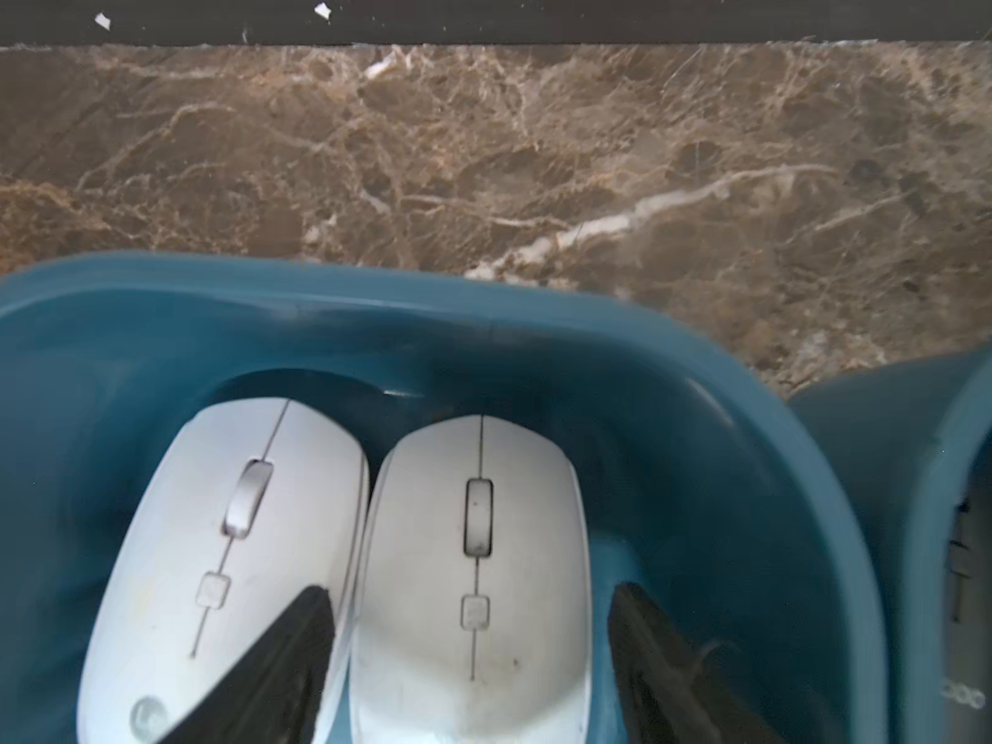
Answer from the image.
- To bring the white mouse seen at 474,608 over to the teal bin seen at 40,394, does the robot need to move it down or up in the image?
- Up.
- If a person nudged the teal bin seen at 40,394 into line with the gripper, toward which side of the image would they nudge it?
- Right.
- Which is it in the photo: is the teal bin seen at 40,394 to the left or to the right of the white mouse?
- Left.
